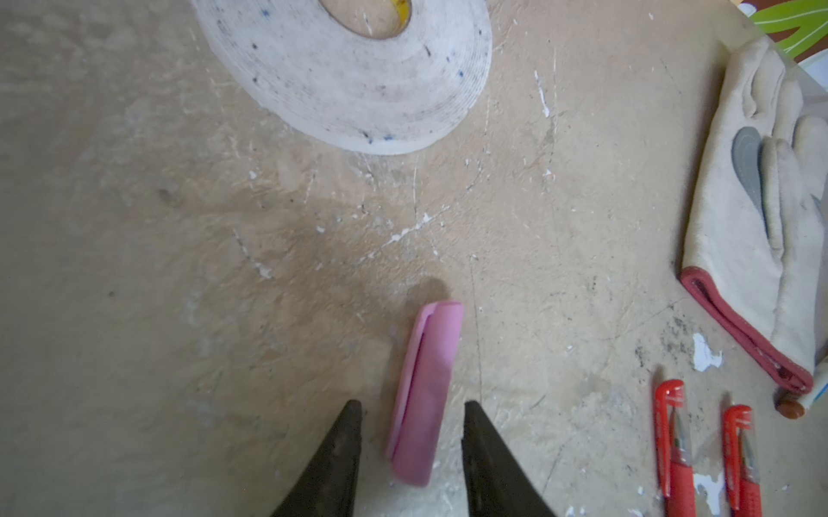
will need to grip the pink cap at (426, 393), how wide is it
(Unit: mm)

~17 mm

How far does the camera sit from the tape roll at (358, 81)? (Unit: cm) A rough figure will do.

~11 cm

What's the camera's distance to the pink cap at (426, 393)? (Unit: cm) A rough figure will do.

~10 cm

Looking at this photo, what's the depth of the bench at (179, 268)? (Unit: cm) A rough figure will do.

~9 cm

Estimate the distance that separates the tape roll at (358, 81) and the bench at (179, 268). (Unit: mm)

~84 mm

